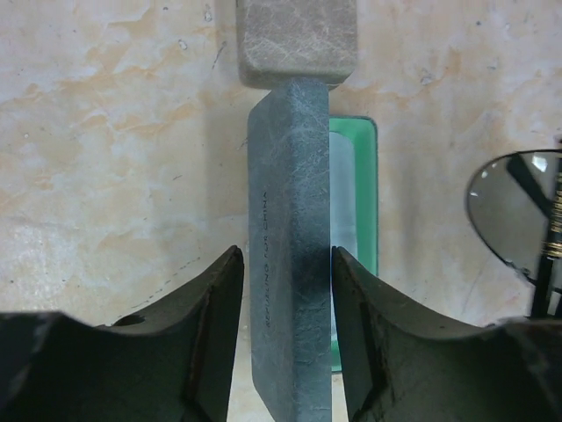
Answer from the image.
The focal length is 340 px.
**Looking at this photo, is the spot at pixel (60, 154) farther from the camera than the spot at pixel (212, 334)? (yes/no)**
yes

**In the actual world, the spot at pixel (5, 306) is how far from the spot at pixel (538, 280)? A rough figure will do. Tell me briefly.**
roughly 26 centimeters

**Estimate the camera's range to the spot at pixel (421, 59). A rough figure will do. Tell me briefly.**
24 centimeters from the camera.

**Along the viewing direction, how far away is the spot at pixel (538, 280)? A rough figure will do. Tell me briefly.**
About 13 centimeters.

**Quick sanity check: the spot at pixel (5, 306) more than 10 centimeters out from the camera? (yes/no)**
yes

